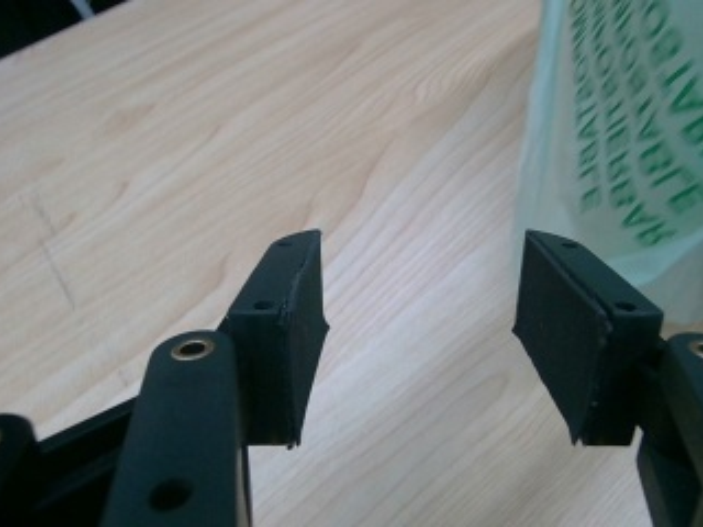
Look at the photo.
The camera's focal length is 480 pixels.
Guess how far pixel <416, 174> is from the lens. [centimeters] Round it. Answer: 24 cm
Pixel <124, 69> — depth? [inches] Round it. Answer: 15 in
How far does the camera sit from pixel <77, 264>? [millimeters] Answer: 252 mm
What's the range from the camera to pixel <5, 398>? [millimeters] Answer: 212 mm
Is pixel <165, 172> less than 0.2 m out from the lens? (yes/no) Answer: no
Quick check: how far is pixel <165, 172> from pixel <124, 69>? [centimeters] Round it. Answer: 14 cm
